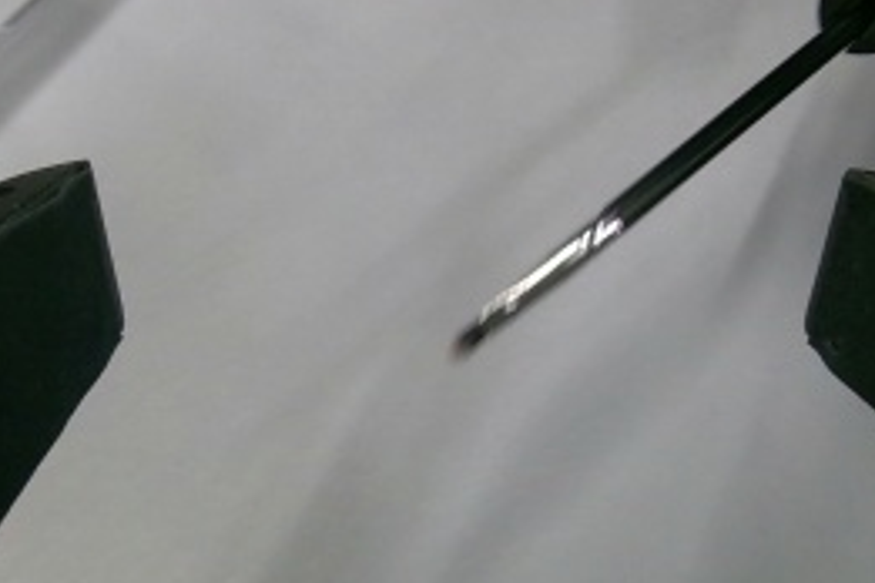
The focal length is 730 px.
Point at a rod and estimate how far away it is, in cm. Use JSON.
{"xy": [581, 249], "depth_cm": 19.1}
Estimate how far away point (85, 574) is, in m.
0.162
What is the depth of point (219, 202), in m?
0.199
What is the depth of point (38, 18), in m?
0.223
